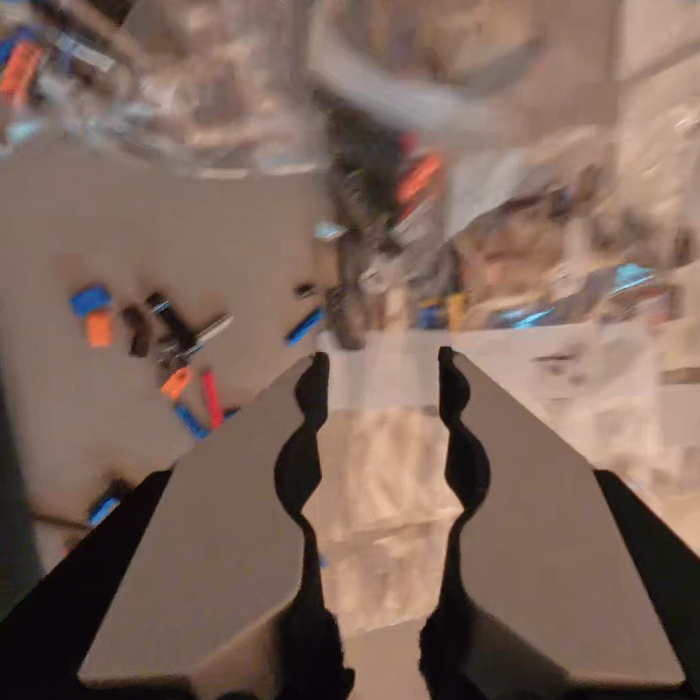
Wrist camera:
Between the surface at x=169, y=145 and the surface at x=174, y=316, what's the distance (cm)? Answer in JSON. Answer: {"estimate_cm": 7.5}
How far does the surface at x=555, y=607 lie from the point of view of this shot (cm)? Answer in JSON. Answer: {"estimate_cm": 6.6}
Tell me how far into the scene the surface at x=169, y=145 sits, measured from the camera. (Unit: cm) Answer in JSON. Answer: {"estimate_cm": 26.4}
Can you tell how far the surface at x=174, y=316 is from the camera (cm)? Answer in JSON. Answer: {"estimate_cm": 26.5}
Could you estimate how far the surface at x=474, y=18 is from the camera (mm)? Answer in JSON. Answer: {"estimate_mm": 295}
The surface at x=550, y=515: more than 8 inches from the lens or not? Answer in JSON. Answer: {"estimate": false}
